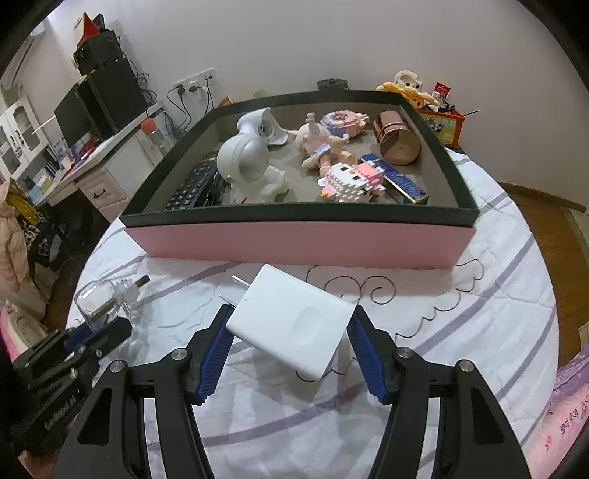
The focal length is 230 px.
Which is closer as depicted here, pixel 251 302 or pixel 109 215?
pixel 251 302

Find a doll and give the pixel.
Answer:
[324,148]

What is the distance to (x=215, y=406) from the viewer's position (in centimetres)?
11.7

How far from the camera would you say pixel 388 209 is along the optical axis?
0.369ft

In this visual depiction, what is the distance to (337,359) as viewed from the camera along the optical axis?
12.4 centimetres

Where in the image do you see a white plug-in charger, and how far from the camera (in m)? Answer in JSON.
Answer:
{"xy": [294, 320], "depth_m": 0.099}

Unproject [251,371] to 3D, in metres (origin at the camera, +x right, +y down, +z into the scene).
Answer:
(-0.024, 0.075, 0.129)

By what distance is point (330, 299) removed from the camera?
0.102m

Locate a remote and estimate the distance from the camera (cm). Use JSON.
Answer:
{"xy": [191, 188], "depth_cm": 22.6}

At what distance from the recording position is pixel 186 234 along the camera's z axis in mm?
160

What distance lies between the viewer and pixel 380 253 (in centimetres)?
14.1

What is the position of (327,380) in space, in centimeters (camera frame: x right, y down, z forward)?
(2.2, 7.6, 11.8)

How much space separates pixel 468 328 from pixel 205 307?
7.53 inches

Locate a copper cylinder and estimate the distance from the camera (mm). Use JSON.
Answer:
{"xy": [397, 140], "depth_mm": 189}

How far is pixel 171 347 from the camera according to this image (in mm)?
144

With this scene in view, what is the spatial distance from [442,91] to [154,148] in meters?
1.376

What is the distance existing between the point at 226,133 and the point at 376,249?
29.6 cm

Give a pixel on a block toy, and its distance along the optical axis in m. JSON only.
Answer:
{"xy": [353, 180], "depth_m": 0.167}

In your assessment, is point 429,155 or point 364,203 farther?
point 429,155

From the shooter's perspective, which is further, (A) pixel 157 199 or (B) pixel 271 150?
(B) pixel 271 150

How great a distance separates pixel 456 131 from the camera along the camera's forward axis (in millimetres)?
655

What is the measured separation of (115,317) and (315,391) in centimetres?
14.9
